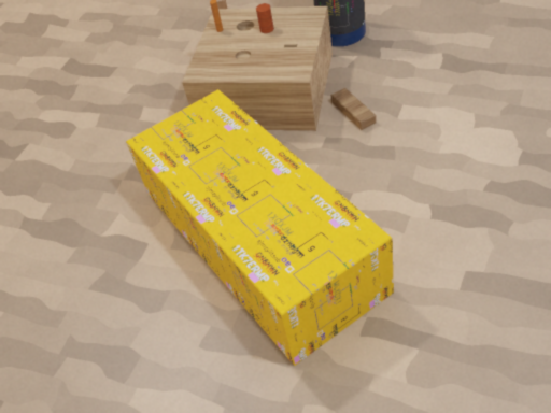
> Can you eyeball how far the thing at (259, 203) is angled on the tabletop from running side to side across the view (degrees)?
54°
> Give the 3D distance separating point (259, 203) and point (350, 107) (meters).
0.18 meters
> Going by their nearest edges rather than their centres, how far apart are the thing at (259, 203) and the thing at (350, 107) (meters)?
0.10 meters
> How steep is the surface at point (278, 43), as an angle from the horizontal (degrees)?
0°
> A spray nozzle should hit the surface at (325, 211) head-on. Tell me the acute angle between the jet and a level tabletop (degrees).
90°
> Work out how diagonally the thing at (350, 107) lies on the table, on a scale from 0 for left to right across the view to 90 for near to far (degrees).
61°
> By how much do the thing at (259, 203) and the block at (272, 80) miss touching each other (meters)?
0.02 meters
